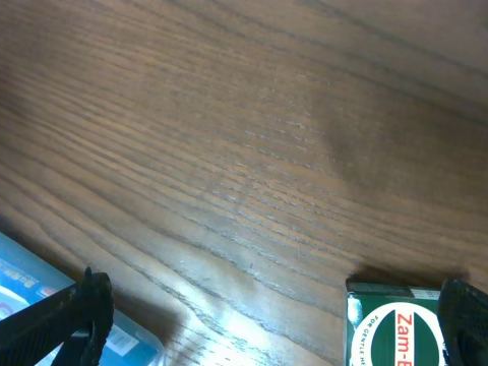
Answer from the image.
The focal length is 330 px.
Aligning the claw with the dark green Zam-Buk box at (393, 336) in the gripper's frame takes 6.5 centimeters right and 8.1 centimeters down.
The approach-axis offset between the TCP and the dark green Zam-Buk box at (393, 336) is 5.8 centimeters.
